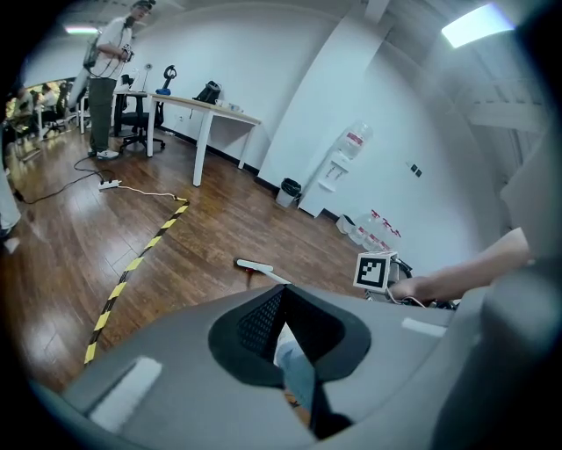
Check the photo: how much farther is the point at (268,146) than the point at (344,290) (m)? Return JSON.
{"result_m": 0.67}

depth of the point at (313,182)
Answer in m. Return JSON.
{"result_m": 1.59}

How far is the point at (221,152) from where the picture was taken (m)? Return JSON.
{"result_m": 1.89}

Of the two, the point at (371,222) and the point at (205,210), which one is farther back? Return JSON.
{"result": "point at (371,222)"}

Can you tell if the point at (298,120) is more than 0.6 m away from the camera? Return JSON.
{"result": true}

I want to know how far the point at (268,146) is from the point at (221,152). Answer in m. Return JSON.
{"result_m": 0.80}

